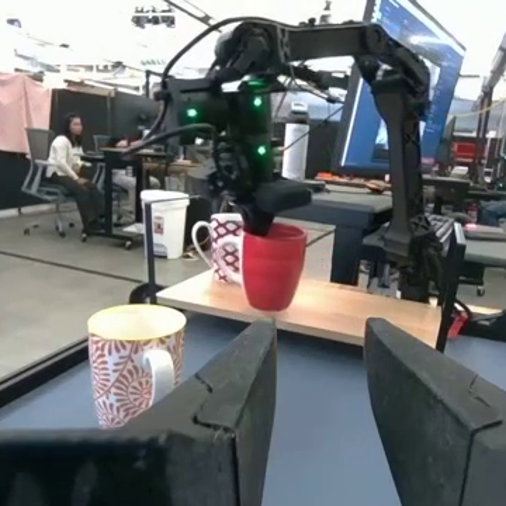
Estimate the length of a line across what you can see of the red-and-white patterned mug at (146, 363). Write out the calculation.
Actual size ≈ 7.3 cm
Edges: (91, 368), (181, 361)
Size in the image = sqrt((181 - 91)^2 + (368 - 361)^2) = 90 px
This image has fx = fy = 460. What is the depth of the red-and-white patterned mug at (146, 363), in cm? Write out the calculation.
Depth = focal length * actual size / size in the image = 460 * 7.3 / 90 = 37.3 cm
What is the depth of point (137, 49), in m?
5.31
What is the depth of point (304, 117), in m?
1.53
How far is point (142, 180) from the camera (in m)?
4.53
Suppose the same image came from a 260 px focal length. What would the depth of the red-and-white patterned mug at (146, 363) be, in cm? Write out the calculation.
Depth = focal length * actual size / size in the image = 260 * 7.3 / 90 = 21.1 cm
